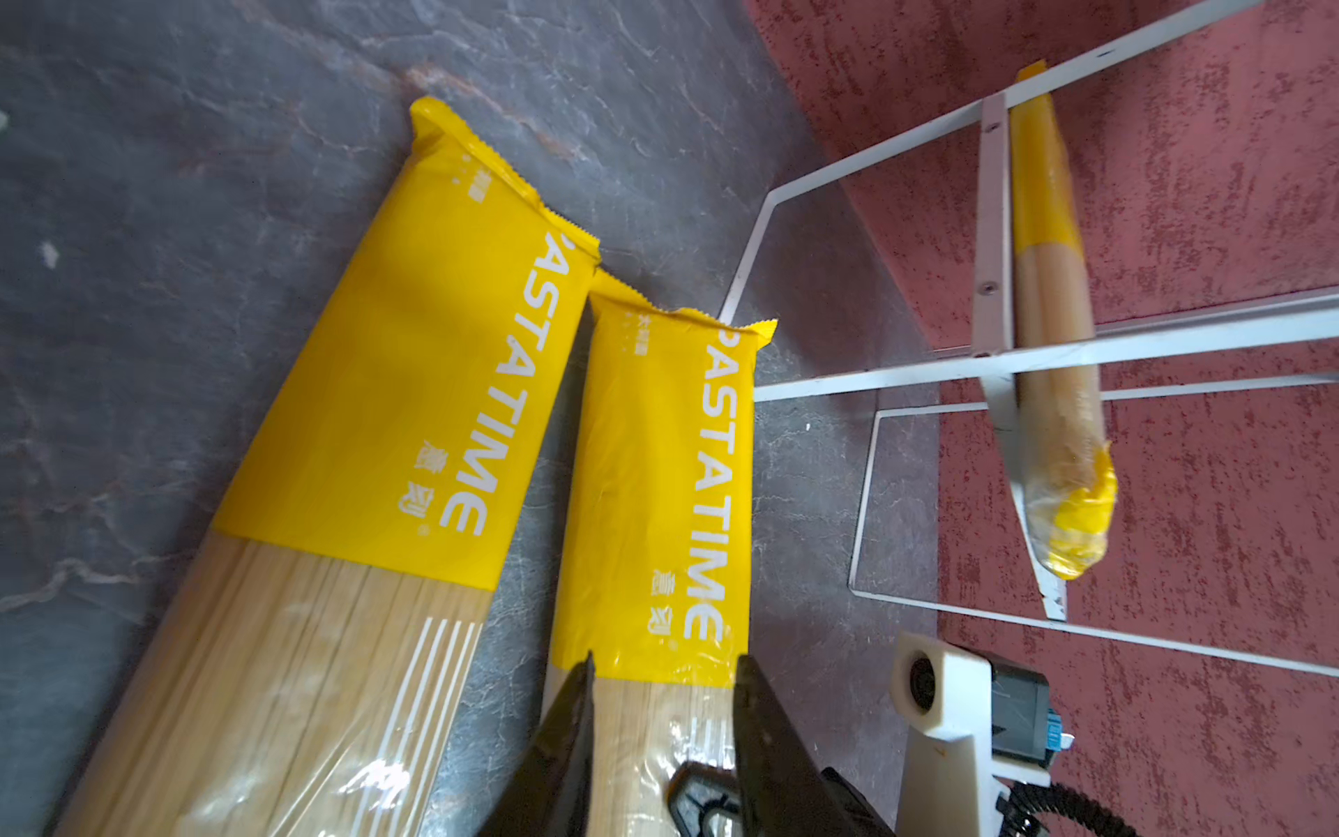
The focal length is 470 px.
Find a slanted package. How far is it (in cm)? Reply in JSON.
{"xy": [653, 582], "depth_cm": 19.0}
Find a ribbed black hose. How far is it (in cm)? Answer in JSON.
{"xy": [1062, 800], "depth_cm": 17.7}
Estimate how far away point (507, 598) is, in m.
0.195
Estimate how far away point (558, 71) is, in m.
0.238
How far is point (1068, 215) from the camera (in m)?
0.242
